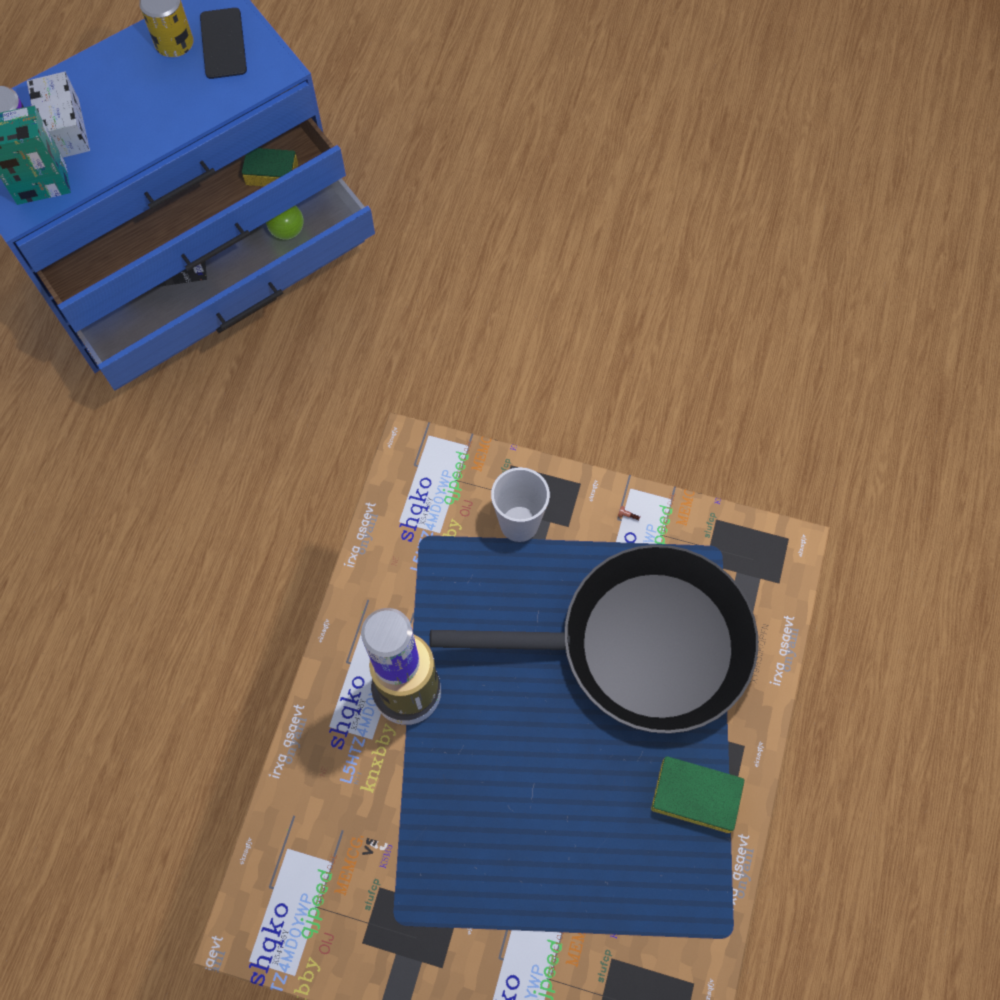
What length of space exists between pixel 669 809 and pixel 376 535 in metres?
0.511

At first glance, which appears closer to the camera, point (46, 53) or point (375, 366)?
point (375, 366)

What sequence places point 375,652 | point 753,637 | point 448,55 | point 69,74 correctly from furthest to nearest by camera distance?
point 448,55, point 69,74, point 753,637, point 375,652

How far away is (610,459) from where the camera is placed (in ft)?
8.199

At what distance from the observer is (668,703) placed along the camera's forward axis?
1.499 m

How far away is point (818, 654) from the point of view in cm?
234.4

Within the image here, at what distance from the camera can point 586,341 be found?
260.2cm

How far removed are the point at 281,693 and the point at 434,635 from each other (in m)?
0.949

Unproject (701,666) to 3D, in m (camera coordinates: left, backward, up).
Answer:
(-0.254, -1.516, -0.210)

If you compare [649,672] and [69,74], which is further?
[69,74]

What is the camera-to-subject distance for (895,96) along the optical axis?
284.3cm

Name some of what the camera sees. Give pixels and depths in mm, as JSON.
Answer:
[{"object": "can", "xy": [391, 645], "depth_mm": 1245}, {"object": "cup", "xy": [520, 502], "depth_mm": 1585}]

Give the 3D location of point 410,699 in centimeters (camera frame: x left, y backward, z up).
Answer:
(10.3, -138.9, -23.1)

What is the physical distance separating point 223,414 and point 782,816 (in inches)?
54.48

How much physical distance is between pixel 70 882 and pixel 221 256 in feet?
4.062

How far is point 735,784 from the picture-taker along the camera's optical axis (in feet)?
4.720

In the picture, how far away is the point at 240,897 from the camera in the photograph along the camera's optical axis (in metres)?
1.420

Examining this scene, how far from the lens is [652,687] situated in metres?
1.506
